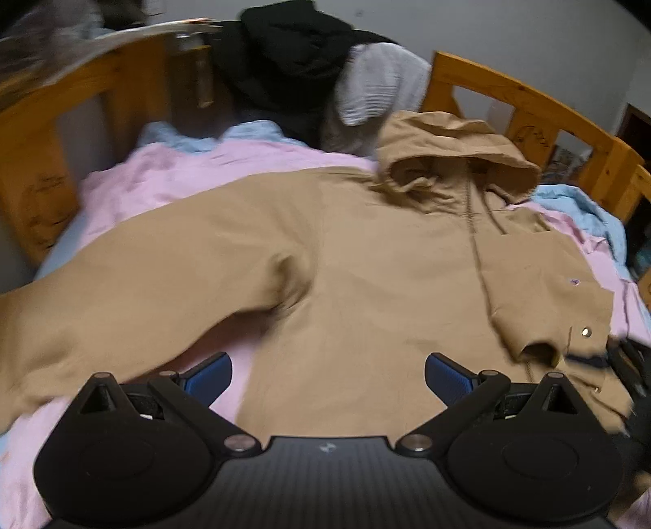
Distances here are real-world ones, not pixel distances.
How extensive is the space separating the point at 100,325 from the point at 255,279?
0.463 feet

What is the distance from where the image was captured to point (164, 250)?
0.258 m

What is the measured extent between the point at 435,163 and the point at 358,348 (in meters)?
0.295

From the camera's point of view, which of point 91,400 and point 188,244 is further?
point 188,244

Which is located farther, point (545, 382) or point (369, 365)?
point (369, 365)

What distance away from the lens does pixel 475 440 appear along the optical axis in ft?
0.182

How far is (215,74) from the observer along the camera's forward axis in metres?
0.665

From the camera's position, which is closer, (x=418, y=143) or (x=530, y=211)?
(x=418, y=143)

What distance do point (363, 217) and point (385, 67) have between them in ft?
2.098

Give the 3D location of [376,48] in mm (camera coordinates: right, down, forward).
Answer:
(132, -658, 659)

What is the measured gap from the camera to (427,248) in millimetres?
356

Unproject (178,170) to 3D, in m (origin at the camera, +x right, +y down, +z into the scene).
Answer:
(-0.228, -0.168, 0.393)

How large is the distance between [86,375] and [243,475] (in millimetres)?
218

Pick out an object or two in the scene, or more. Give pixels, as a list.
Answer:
- snap [586,332]

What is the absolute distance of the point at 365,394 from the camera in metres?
0.226

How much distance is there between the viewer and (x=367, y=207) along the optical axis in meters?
0.383

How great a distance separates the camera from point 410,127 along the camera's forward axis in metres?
0.383

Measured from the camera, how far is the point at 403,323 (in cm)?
27.9
